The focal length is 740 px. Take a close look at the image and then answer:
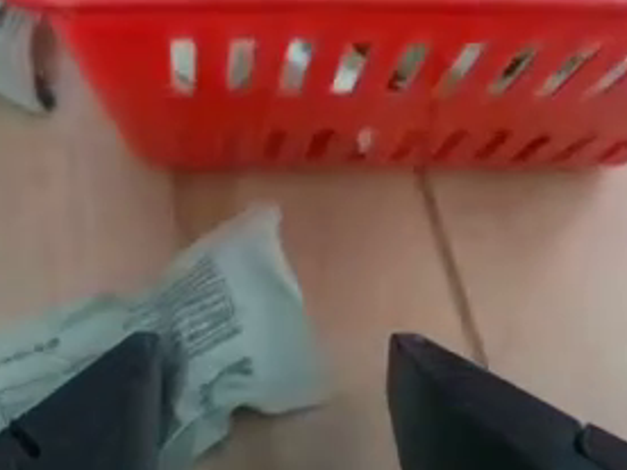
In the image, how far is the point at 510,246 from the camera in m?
0.131

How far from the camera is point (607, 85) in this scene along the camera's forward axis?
0.347 ft

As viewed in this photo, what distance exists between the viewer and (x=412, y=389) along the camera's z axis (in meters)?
0.100

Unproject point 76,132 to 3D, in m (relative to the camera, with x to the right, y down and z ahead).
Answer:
(-0.042, -0.018, 0.128)

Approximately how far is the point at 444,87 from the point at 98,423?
6.4cm

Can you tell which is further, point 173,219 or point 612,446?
point 173,219

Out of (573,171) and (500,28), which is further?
(573,171)

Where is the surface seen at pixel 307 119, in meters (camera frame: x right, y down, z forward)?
(-0.001, -0.017, 0.111)

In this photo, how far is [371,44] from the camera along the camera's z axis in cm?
9.0

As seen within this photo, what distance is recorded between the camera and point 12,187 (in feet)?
0.399

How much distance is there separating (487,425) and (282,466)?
3.9cm

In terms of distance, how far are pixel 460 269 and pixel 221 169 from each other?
44 mm

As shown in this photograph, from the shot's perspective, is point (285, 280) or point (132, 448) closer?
point (132, 448)

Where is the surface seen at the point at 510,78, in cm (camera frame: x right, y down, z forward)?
(2.6, -2.1, 10.3)

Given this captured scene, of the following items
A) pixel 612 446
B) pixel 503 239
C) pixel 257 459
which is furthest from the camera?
pixel 503 239

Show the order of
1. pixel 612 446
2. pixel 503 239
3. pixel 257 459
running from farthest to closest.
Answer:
pixel 503 239 > pixel 257 459 > pixel 612 446

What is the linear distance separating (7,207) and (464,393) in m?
0.079

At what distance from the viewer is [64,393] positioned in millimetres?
80

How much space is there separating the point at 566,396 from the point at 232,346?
2.08 inches

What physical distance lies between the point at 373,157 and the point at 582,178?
4.0 centimetres

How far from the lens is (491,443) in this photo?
0.079m

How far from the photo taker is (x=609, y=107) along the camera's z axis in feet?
0.371

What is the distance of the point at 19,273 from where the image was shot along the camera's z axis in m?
0.115
